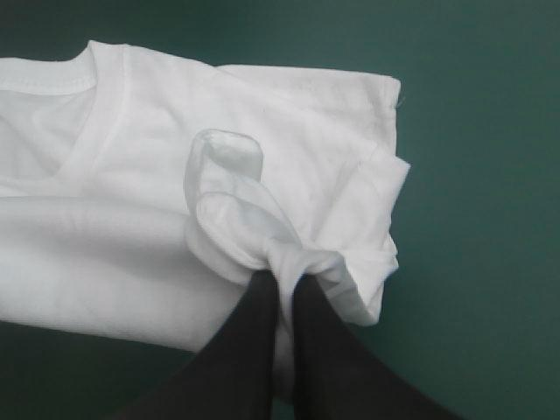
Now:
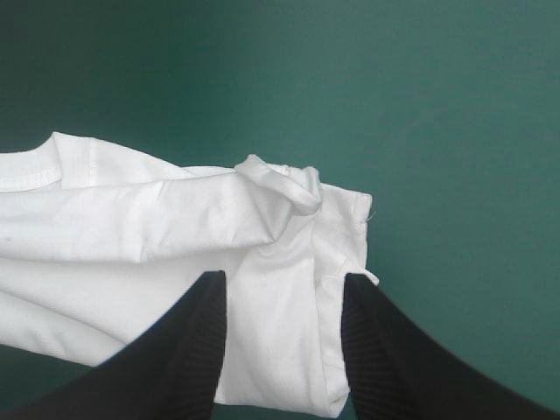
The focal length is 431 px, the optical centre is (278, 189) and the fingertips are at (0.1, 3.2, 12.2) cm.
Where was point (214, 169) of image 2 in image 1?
[247, 67]
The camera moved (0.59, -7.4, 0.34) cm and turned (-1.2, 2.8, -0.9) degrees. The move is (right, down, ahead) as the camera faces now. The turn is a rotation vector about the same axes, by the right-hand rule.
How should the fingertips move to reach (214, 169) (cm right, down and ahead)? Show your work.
Match in image 1: (247, 67)
Lens distortion: small
Without the rotation = (247, 67) rotated by (1.2, -2.8, 0.9) degrees = (227, 56)
Parallax in y = 56 - 169 = -113 px
Pixels from centre = 56 - 189 = -133 px
Depth = (focal length · move down - pixels from centre · move ahead) / parallax = (431 · (-7.4) - (-133) · 0.34) / (-113) = (-3189.4 - (-45.22)) / (-113) = -3144.18 / (-113) = 27.8 cm
Right of the camera = (x - centre x) · depth / focal length = (214 - 278) · 27.8 / 431 = -4.1 cm
Down from the camera = (y - centre y) · depth / focal length = (169 - 189) · 27.8 / 431 = -1.3 cm
Offset = (right, down, depth) - fingertips = (-4.1, -1.3, 27.8) - (0.1, 3.2, 12.2) = (-4.2, -4.5, 15.6) cm
Between the fingers? no
